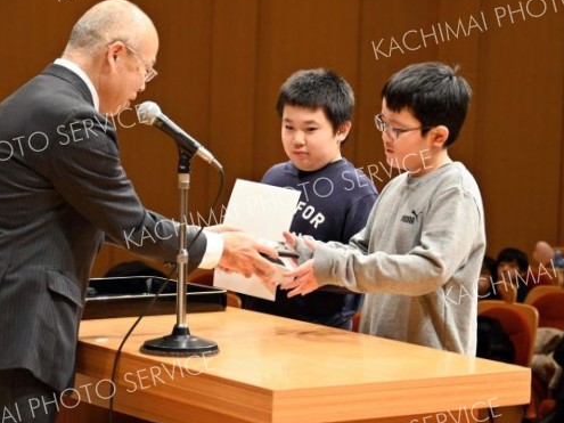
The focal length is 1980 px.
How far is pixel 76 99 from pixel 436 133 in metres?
1.13

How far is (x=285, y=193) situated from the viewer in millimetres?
5257

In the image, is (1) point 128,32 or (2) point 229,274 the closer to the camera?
(1) point 128,32

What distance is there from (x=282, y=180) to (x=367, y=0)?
30.9 ft

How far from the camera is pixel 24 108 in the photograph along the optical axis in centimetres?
430

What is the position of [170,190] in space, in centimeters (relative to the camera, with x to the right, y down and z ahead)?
(-80, -15, 1426)

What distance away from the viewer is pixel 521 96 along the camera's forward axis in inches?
677

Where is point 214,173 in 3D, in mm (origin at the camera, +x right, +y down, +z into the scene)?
(-492, -275, 14520)

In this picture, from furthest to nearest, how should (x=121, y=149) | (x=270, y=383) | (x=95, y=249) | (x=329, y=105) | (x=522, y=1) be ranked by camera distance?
(x=522, y=1)
(x=121, y=149)
(x=329, y=105)
(x=95, y=249)
(x=270, y=383)

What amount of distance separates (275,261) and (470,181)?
53 centimetres

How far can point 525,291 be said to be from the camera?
13.1 meters

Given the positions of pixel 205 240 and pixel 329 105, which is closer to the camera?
pixel 205 240

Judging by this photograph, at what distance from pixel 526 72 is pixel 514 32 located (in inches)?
14.4

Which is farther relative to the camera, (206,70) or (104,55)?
(206,70)

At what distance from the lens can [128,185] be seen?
431cm

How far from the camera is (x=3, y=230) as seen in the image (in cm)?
416

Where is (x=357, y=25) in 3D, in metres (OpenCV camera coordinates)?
(0.59, -1.46, 15.63)

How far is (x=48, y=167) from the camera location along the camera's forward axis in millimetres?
4164

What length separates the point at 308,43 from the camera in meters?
15.2

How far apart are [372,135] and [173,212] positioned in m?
2.40

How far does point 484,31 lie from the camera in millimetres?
16961

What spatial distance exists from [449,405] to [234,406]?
56cm

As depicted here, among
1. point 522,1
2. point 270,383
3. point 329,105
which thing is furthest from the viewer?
point 522,1
